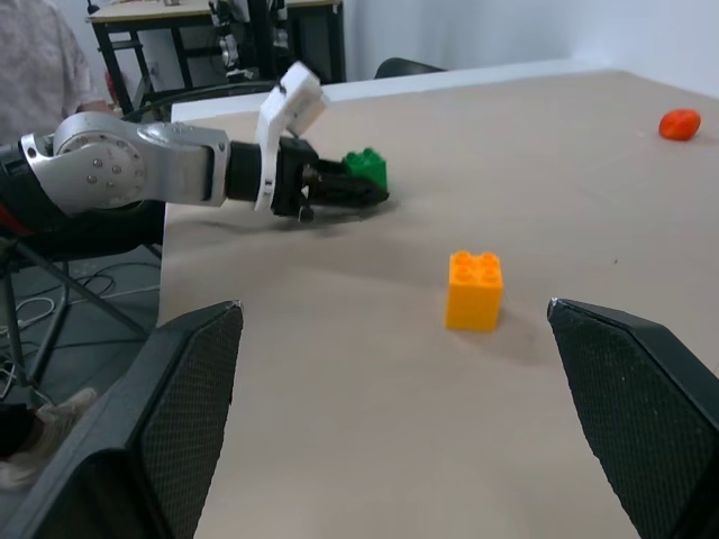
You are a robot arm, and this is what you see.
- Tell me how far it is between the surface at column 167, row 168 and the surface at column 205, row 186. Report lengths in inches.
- That's roughly 1.2 inches.
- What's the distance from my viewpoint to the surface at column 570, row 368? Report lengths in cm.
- It's 9.4 centimeters away.
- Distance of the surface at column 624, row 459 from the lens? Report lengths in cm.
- Maybe 7.5 centimeters.
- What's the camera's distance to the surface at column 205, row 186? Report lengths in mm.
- Approximately 344 millimeters.
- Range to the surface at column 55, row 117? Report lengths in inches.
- 43.9 inches.
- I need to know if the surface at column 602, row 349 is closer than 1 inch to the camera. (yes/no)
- No.
